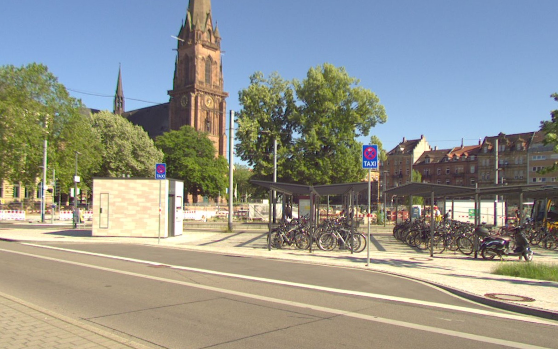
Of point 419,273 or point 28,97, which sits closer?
point 419,273

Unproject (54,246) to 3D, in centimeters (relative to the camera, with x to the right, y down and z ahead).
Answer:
(-901, 281, 1836)

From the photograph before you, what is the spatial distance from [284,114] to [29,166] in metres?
35.8

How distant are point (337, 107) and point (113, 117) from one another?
3668 centimetres

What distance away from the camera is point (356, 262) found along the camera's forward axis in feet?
44.1

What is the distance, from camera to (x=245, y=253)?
15760mm

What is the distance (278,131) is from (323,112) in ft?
21.2

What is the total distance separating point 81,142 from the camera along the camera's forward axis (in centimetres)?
6907

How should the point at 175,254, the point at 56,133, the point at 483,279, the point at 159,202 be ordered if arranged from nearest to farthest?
the point at 483,279
the point at 175,254
the point at 159,202
the point at 56,133

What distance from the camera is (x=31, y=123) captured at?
2396 inches

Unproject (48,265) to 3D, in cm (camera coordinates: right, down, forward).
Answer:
(-616, 236, 1218)

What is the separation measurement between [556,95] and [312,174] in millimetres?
46162

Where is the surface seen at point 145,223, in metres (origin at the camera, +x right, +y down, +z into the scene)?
(-6.45, 2.29, 22.07)

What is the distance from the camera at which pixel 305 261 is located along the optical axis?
43.5 ft

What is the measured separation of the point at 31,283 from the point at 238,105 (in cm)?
5461

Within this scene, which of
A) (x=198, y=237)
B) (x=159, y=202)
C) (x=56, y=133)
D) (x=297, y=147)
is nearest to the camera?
(x=159, y=202)

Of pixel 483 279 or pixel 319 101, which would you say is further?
pixel 319 101

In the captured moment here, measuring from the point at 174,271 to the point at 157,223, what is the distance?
1115 cm

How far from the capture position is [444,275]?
11.0 m

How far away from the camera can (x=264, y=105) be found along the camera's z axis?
6263 cm

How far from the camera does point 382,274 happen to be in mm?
10700

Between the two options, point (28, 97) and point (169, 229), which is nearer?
point (169, 229)

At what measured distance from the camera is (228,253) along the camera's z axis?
15488mm
